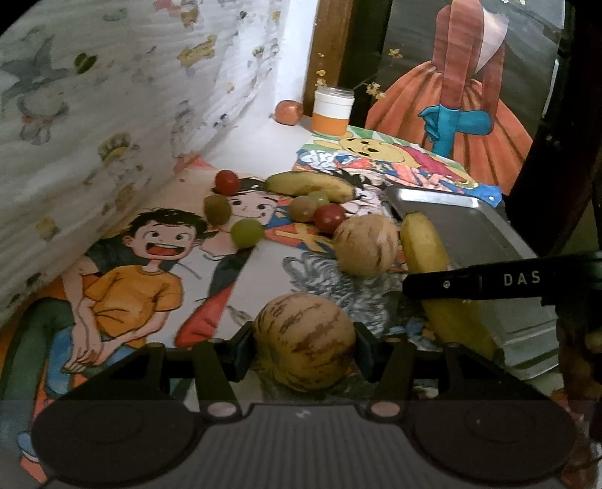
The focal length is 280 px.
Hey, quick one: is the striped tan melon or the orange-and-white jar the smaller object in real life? The striped tan melon
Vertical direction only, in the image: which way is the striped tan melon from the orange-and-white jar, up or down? Down
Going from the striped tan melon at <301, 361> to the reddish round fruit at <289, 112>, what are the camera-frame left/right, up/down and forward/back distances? Left: 3.1 cm, then up: 37.3 cm, then forward: 44.7 cm
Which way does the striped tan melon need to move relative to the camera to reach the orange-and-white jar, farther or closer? Farther
